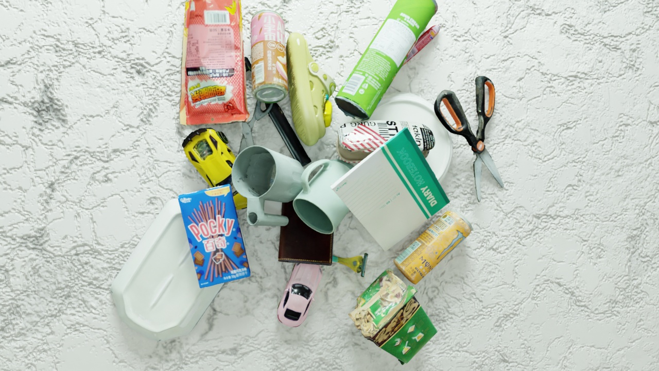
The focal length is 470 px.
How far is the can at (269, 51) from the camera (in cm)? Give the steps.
Opposite edges: (266, 11), (270, 103)
Actual size ~ 15.1 cm
Size in pixels = sqrt((270 - 266)**2 + (103 - 11)**2) = 92 px
Distance from the camera = focal length * actual size / size in pixels = 470 * 15.1 / 92 = 77.1 cm
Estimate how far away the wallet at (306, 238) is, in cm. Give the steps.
Opposite edges: (292, 201), (292, 262)
Actual size ~ 10.6 cm
Size in pixels = 262 - 201 = 61 px
Distance from the camera = focal length * actual size / size in pixels = 470 * 10.6 / 61 = 81.7 cm
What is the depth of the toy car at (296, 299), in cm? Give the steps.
Opposite edges: (312, 264), (288, 326)
Actual size ~ 11.7 cm
Size in pixels = sqrt((312 - 288)**2 + (326 - 264)**2) = 66 px
Distance from the camera = focal length * actual size / size in pixels = 470 * 11.7 / 66 = 83.3 cm
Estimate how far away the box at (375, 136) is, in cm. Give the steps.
Opposite edges: (336, 144), (434, 137)
Actual size ~ 16.4 cm
Size in pixels = sqrt((434 - 336)**2 + (144 - 137)**2) = 98 px
Distance from the camera = focal length * actual size / size in pixels = 470 * 16.4 / 98 = 78.7 cm
